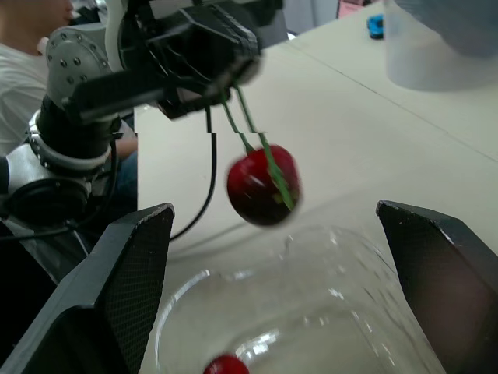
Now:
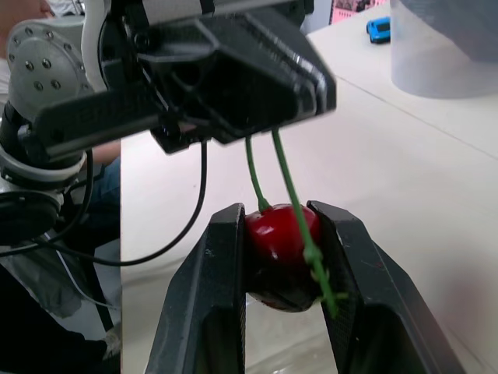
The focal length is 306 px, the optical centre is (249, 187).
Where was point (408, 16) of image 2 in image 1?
[399, 14]
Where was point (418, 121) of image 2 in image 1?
[409, 113]
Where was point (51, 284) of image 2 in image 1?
hidden
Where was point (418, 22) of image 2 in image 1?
[409, 20]
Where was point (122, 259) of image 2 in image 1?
hidden
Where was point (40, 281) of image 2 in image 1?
[61, 269]
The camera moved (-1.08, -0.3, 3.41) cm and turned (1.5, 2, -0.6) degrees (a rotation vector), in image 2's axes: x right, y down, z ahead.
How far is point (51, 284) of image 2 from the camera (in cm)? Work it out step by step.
Same point in image 1: hidden, so can't triangulate
Depth by eye ≈ 92.8 cm
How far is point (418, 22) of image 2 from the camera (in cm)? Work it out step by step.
Same point in image 1: (409, 20)
Lens distortion: small
Corrected for the turn = (409, 20) rotated by (-1.5, -2, 0.6) degrees = (395, 35)
Shift in x = 395 − 418 = -23 px
Pixels from centre = 395 − 249 = 146 px
Depth = (focal length × move right − pixels from centre × move ahead) ÷ shift = (306 × (-1.08) − 146 × 3.41) ÷ (-23) = (-330.48 − 497.86) ÷ (-23) = -828.34 ÷ (-23) = 36.0 cm
